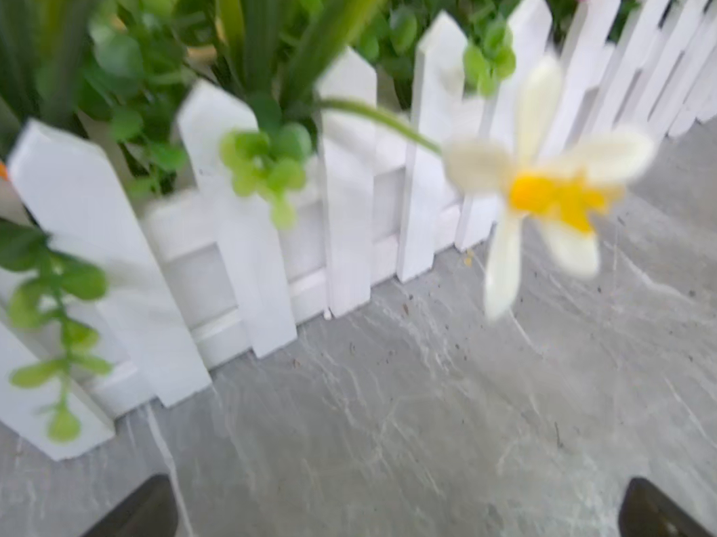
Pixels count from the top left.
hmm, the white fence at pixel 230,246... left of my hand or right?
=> left
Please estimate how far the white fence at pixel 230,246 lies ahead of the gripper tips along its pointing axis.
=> 6.7 cm
